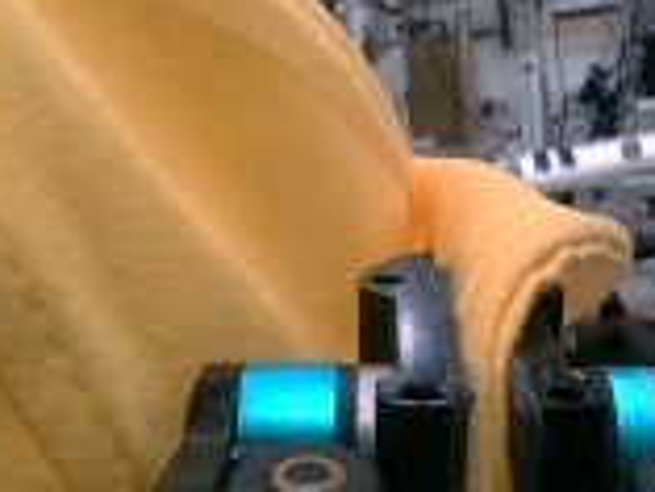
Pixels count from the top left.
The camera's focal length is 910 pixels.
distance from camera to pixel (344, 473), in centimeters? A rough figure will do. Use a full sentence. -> The range from the camera to pixel (344, 473) is 7cm.
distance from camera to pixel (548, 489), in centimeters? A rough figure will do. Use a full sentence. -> The range from the camera to pixel (548, 489) is 8cm.
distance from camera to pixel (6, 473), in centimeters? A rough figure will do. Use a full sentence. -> The range from the camera to pixel (6, 473) is 10cm.
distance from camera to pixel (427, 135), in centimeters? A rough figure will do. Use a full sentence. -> The range from the camera to pixel (427, 135) is 337cm.
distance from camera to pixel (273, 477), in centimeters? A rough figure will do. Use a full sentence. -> The range from the camera to pixel (273, 477) is 7cm.
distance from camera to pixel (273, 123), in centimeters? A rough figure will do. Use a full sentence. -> The range from the camera to pixel (273, 123) is 15cm.
